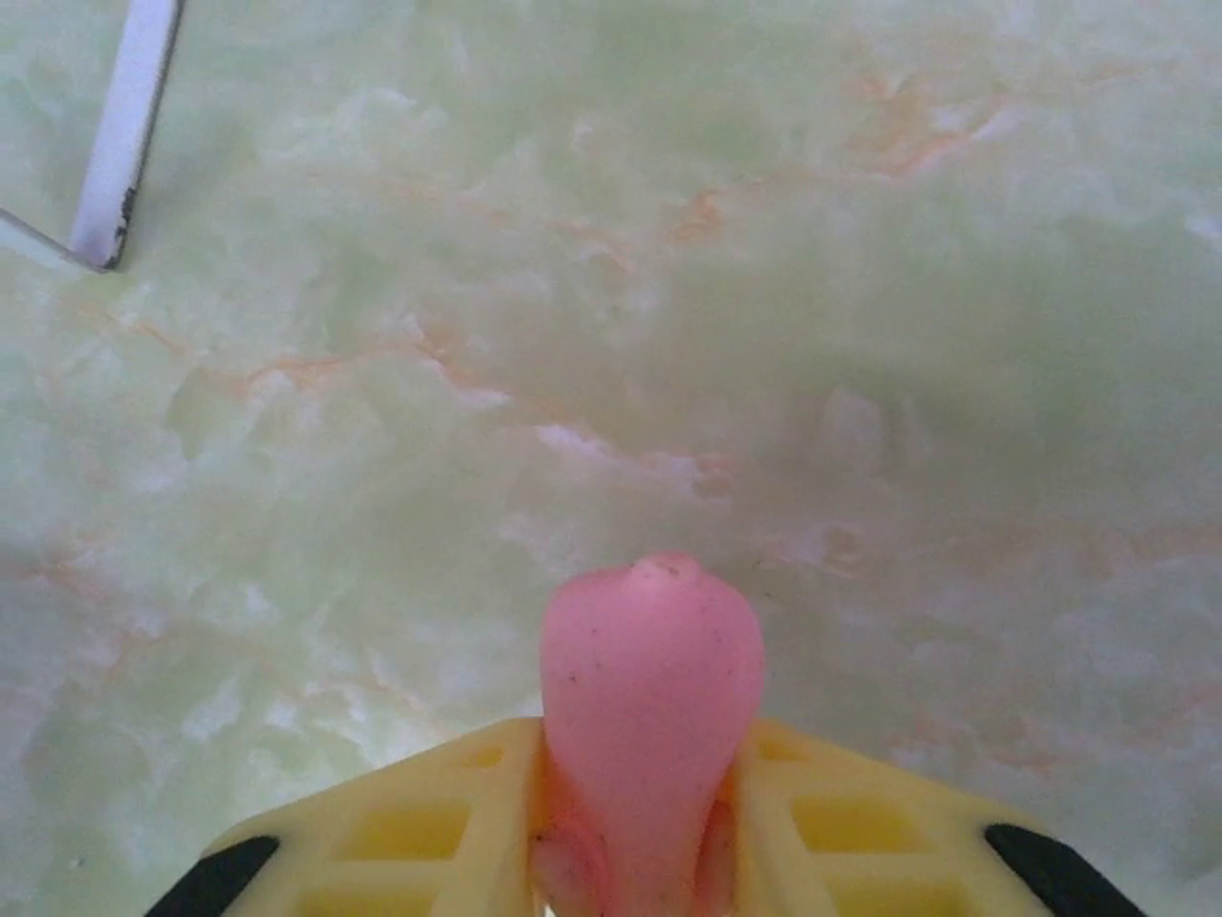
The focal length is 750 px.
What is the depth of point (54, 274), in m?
0.172
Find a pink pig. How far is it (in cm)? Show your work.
Location: (652, 663)
Endpoints: (545, 731), (741, 740)
Apparent size = √((741 − 545)² + (740 − 731)²) = 196 px
True size ≈ 2.0 cm
Depth = focal length × true size ÷ apparent size = 750 × 2.0 ÷ 196 = 7.7 cm
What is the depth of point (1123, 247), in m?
0.158
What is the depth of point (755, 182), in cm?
16.5
